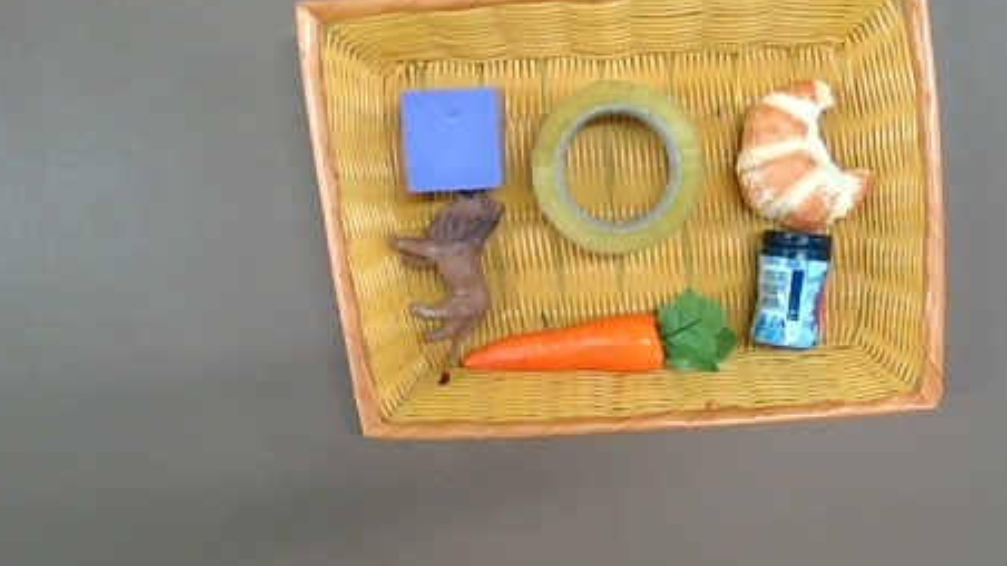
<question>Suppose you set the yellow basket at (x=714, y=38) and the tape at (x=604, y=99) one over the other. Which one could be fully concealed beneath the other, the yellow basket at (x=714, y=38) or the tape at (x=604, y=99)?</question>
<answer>the tape</answer>
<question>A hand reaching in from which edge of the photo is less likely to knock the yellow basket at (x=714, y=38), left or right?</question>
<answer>left</answer>
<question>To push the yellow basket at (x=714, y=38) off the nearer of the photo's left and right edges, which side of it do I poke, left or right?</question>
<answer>left</answer>
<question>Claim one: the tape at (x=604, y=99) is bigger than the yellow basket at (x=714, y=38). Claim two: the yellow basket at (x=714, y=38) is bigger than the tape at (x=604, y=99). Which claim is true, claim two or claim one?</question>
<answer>claim two</answer>
